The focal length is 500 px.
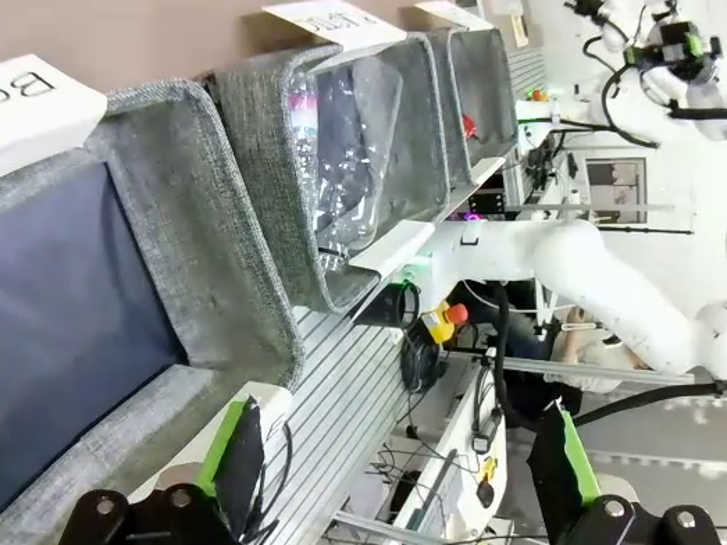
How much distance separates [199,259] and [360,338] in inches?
22.77

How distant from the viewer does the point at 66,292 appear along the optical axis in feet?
0.98

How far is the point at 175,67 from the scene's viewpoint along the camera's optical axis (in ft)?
1.22

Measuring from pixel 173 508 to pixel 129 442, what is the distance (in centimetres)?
27.0

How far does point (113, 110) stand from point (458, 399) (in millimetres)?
1095

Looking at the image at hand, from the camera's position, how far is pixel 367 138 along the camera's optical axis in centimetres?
58.7

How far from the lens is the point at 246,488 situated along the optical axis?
0.11 m

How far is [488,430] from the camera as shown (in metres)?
1.25

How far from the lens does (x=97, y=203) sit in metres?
0.32

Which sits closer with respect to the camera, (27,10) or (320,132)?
(27,10)

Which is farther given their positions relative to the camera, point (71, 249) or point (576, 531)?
point (71, 249)

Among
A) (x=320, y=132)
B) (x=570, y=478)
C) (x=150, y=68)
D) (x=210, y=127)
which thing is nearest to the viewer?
(x=570, y=478)

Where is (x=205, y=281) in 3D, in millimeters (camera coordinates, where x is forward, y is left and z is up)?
(366, 119, -6)

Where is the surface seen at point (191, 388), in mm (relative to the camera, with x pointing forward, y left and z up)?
(363, 132, -88)

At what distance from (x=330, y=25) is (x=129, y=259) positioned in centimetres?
27.3

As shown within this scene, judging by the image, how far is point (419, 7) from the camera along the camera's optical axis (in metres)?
0.67

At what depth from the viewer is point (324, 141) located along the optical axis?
0.50m

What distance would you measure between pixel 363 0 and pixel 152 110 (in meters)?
0.42

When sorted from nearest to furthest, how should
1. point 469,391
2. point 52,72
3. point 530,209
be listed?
1. point 52,72
2. point 469,391
3. point 530,209

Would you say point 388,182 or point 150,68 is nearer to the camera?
point 150,68

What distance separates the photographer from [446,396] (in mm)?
1195

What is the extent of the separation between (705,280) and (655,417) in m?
0.97

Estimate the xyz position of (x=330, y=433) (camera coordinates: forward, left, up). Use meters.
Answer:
(0.837, 0.058, -0.276)
